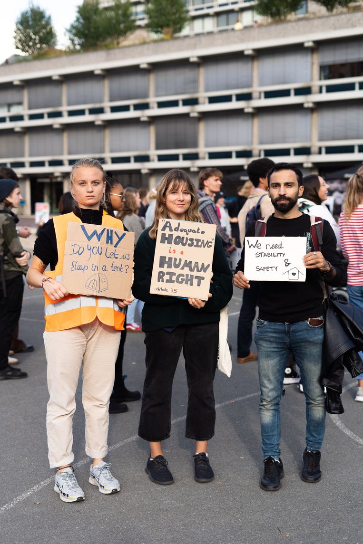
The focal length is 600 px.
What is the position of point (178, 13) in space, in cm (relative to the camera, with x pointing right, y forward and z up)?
(-22, 4653, 2002)

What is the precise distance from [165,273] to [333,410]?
58.3 inches

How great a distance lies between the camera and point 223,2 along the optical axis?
6612 cm

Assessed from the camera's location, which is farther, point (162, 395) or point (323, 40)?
point (323, 40)

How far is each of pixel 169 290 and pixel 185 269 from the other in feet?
0.59

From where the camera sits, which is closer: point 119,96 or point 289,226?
point 289,226

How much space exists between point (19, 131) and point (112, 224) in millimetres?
50574

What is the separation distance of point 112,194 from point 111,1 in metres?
66.6

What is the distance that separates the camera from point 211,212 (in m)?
6.80

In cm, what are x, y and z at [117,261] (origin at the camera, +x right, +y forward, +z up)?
(-43, 399, 7)

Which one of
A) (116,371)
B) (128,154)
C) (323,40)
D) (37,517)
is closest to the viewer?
(37,517)

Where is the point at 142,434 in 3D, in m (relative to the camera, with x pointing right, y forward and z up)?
(-0.28, 4.26, -1.16)

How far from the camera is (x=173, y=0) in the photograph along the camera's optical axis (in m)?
46.3

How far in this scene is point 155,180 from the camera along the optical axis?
4566 centimetres

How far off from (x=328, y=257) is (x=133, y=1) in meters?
74.8

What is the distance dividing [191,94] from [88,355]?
4073 cm

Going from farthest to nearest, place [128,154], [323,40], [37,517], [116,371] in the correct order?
[128,154] > [323,40] > [116,371] > [37,517]

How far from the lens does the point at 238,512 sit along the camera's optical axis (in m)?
3.80

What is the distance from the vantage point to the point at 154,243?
4.20 metres

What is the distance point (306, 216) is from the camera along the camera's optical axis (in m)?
4.16

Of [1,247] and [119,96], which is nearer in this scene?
[1,247]

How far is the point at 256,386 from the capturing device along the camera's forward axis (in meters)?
6.62

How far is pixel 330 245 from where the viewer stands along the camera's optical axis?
415 cm
